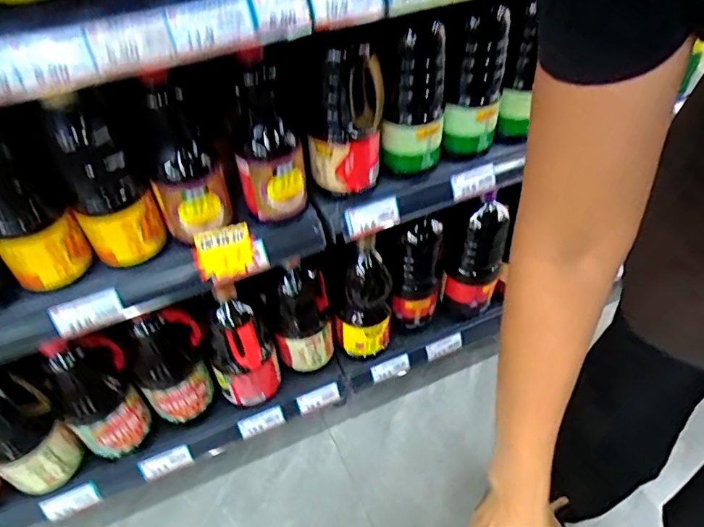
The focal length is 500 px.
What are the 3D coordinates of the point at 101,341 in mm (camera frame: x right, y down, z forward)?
(-359, 112, 721)

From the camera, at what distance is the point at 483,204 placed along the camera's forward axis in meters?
0.827

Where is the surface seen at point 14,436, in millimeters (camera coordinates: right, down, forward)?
(-455, 234, 677)

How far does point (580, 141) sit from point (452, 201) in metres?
0.488

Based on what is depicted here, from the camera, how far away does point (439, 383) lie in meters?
1.080

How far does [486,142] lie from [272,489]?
71.9 centimetres

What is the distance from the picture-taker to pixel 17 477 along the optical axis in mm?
714

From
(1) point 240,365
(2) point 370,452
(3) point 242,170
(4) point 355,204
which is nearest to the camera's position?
(3) point 242,170

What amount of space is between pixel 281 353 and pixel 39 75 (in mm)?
548

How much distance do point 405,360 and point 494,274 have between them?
0.228 meters

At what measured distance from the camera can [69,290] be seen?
0.604m

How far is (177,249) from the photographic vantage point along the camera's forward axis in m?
0.649

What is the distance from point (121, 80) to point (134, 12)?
0.210 ft

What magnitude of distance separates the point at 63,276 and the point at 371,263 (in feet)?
1.367

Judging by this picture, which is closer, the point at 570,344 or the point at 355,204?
the point at 570,344

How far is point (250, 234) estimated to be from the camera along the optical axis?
0.654 m

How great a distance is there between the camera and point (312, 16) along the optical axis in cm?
48.5

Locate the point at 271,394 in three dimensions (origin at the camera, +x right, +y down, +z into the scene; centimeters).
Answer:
(-14.0, 22.6, 87.0)

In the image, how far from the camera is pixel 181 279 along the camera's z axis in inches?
25.64

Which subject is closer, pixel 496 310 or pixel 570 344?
pixel 570 344

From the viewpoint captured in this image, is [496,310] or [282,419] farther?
[496,310]

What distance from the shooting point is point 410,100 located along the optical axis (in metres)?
0.669

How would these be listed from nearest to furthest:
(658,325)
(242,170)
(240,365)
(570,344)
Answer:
(570,344)
(658,325)
(242,170)
(240,365)
